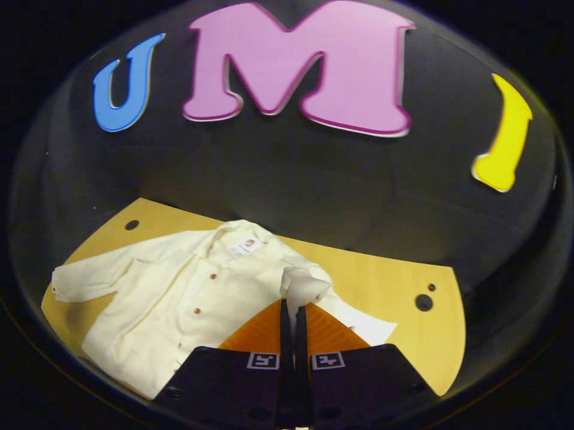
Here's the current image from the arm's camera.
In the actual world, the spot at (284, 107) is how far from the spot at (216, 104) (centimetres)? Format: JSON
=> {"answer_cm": 11}
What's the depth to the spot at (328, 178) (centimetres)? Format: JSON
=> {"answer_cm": 30}
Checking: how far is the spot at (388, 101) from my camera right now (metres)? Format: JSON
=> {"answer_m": 0.18}
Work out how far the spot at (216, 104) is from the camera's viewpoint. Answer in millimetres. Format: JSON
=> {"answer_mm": 235}
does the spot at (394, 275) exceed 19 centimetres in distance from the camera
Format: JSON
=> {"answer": true}
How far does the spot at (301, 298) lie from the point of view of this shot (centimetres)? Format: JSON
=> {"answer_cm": 13}
